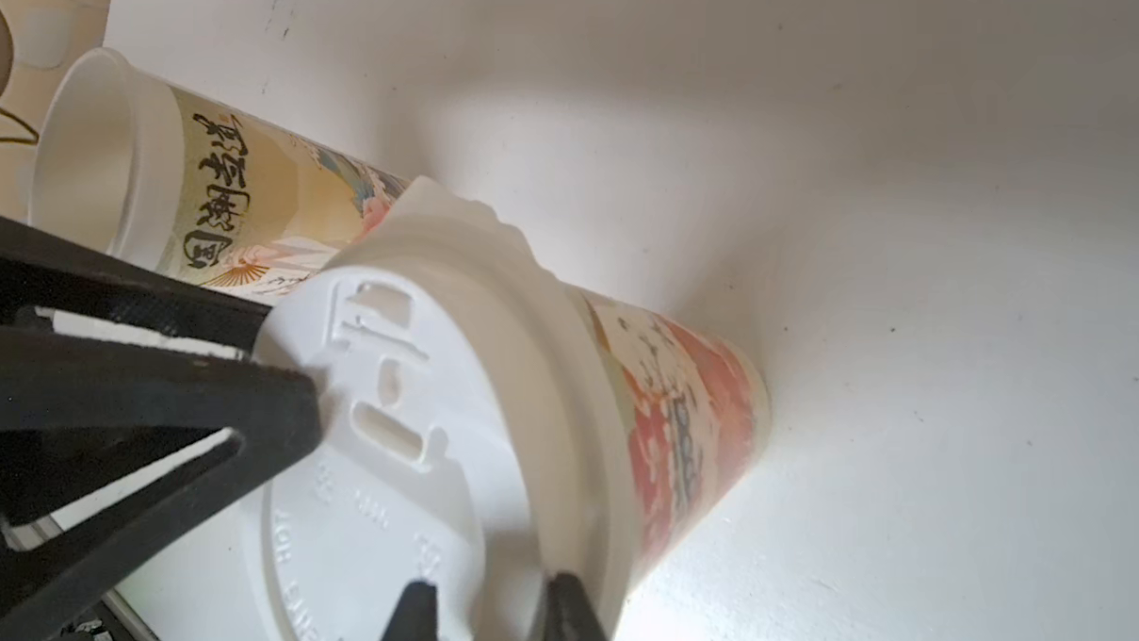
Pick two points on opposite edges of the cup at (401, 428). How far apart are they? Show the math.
Physical size: about 8.6 cm
Endpoints: (266, 320), (621, 605)
Size in the image = sqrt((621 - 266)^2 + (605 - 320)^2) = 455 px
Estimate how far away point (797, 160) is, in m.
0.246
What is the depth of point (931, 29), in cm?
22.5
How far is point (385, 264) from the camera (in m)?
0.118
